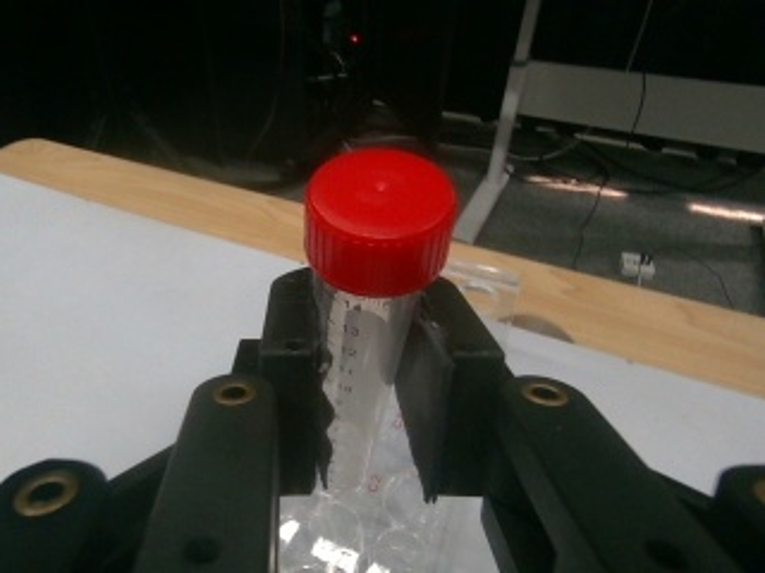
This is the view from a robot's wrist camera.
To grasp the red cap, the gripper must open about 1.6 centimetres.
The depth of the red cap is 5.9 centimetres.
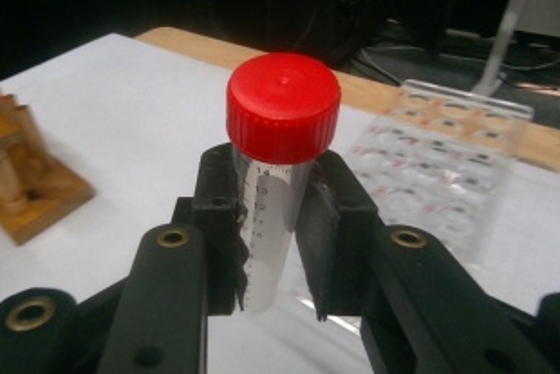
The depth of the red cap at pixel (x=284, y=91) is 5.9 centimetres.
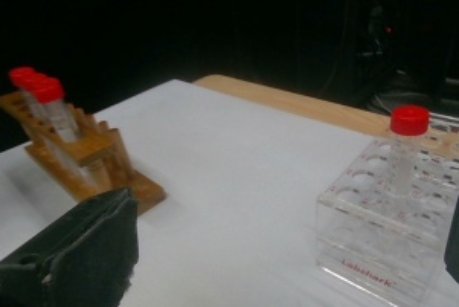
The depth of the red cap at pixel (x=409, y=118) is 18.9 centimetres.
